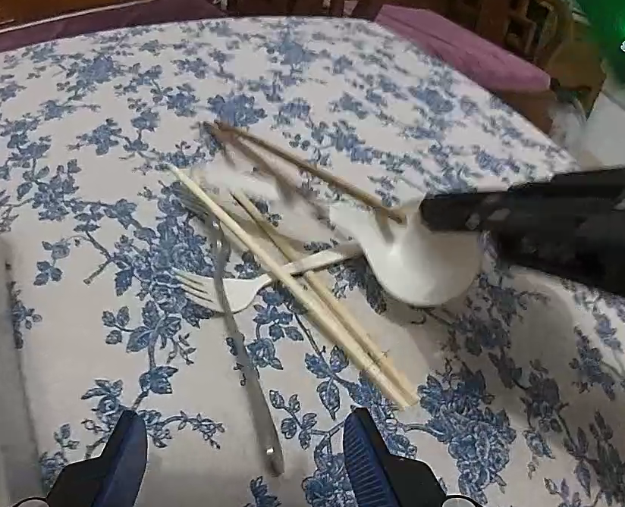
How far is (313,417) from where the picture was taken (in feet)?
0.651

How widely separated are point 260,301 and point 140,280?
6.5cm

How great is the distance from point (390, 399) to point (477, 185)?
23.0cm

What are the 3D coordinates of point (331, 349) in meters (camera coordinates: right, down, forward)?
(0.010, 0.047, 0.228)

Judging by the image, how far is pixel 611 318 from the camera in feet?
0.960

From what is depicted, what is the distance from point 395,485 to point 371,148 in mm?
328

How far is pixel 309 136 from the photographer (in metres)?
0.377

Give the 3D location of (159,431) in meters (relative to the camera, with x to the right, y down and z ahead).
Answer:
(-0.064, 0.075, 0.179)

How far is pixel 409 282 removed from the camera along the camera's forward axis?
0.234m

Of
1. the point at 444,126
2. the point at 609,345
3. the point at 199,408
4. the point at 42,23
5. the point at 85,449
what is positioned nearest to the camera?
the point at 85,449

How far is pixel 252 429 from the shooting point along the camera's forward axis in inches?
7.45

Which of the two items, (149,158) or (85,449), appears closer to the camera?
(85,449)

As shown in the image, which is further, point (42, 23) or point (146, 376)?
point (42, 23)

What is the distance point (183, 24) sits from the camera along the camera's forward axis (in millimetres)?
567

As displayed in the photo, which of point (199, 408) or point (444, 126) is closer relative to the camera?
point (199, 408)

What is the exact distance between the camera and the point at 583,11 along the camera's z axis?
0.108m

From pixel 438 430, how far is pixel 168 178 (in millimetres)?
231

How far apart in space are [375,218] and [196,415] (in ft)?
0.448

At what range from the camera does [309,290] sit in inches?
10.01

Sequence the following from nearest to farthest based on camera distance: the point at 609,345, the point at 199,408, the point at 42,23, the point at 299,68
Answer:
the point at 199,408 < the point at 609,345 < the point at 299,68 < the point at 42,23

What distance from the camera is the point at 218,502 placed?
16.3cm

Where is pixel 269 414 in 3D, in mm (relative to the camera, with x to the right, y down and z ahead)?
(-18, 71, 196)

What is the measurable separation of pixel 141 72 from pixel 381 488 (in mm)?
457
